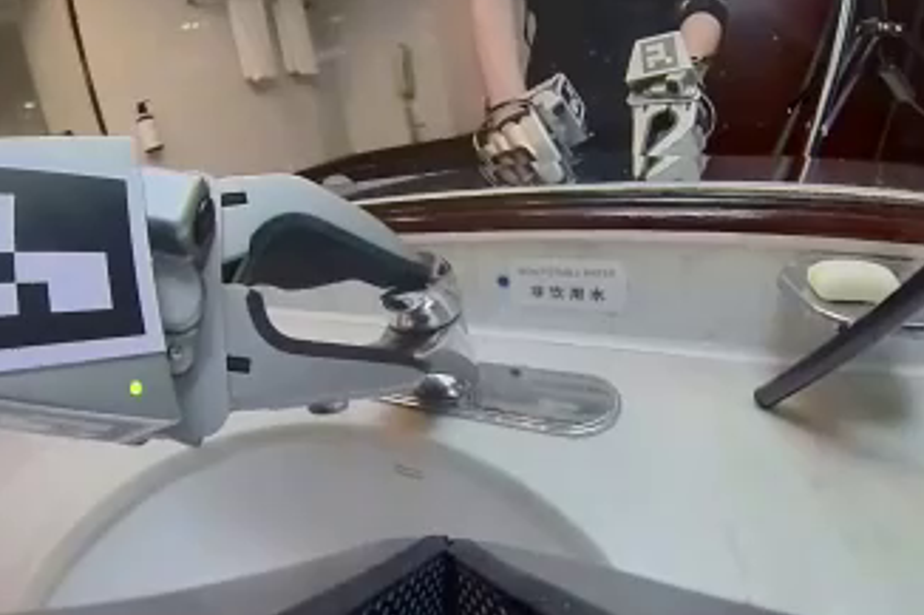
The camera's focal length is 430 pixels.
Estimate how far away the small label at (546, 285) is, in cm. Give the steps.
True size ~ 10.7 cm
Opposite edges: (499, 283), (624, 289)
Size in pixels = sqrt((624 - 499)**2 + (289 - 283)**2) = 125 px
Distance = focal length * true size / size in pixels = 430 * 10.7 / 125 = 36.8 cm
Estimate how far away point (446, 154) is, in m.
1.881
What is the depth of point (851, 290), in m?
0.201
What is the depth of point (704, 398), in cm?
27.7
